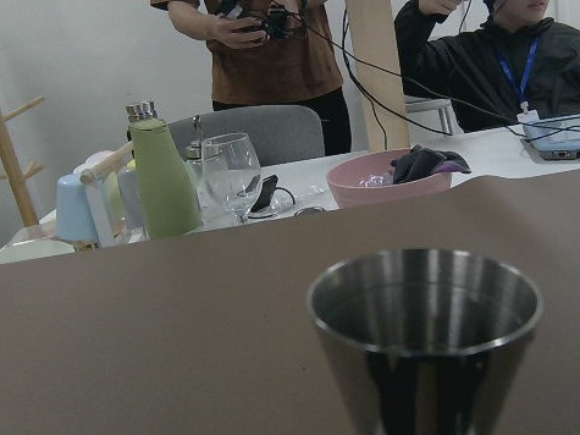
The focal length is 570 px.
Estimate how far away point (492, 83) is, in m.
1.59
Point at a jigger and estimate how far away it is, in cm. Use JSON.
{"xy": [426, 329], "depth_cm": 15.1}
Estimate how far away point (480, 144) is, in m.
1.28
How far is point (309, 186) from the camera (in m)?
1.16
